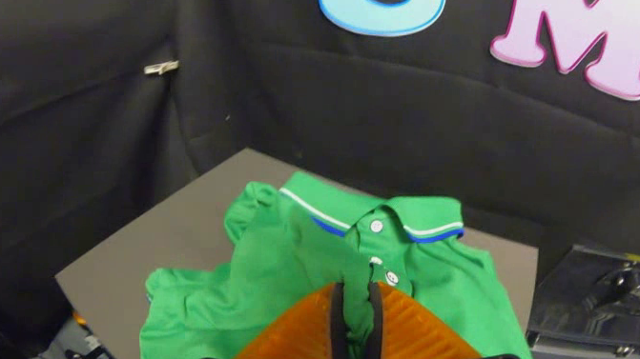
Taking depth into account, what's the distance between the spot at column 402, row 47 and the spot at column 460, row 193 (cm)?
44.3 centimetres

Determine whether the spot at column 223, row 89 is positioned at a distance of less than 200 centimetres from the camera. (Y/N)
Y

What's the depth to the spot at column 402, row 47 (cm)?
61.8 centimetres

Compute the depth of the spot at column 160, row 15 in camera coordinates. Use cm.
82.0 centimetres

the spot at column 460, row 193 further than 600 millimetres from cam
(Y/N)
Y

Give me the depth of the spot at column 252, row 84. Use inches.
35.6 inches

